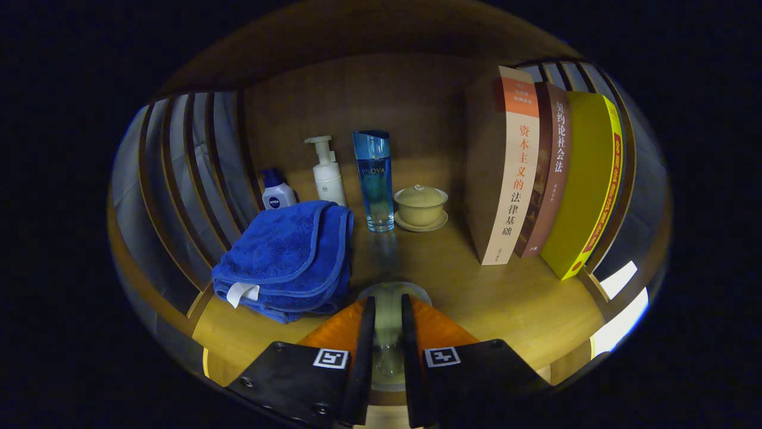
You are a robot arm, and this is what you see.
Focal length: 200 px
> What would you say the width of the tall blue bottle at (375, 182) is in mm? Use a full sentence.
The width of the tall blue bottle at (375, 182) is 43 mm.
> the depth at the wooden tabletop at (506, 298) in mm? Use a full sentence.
The distance from the camera to the wooden tabletop at (506, 298) comes out to 182 mm.
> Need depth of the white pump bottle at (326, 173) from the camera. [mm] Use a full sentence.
The white pump bottle at (326, 173) lies at roughly 297 mm from the camera.
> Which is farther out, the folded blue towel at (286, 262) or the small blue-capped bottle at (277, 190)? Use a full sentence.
From the camera's viewpoint, the farther of the folded blue towel at (286, 262) and the small blue-capped bottle at (277, 190) is the small blue-capped bottle.
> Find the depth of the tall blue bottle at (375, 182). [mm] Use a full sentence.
The distance from the camera to the tall blue bottle at (375, 182) comes out to 261 mm.
